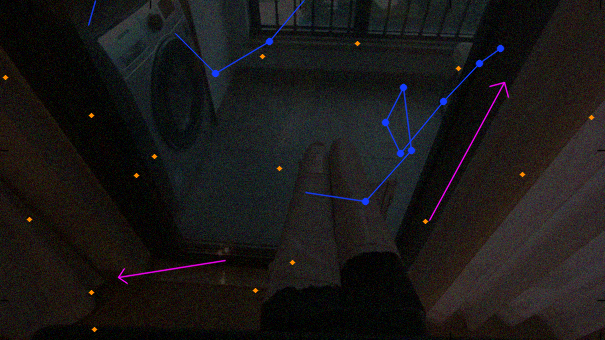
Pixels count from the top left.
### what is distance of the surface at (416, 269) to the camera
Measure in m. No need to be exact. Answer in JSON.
{"estimate_m": 1.3}

